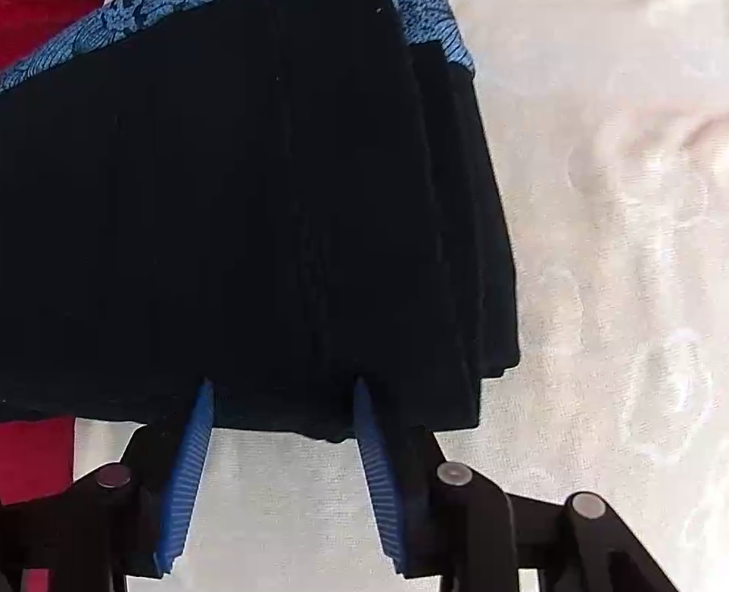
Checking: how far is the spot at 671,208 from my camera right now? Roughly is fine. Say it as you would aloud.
Sixteen centimetres
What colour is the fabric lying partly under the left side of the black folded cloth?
Red
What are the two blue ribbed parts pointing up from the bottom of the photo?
Gripper finger pads
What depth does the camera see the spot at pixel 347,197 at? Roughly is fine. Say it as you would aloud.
Thirteen centimetres
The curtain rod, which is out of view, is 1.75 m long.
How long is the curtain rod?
The curtain rod is 1.75 m long.
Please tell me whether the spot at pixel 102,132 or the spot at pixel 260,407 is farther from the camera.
The spot at pixel 102,132
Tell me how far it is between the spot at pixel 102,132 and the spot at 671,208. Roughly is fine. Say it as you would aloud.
Twenty-four centimetres
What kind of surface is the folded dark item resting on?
It rests on a pale, cream-coloured fabric surface with faint markings.
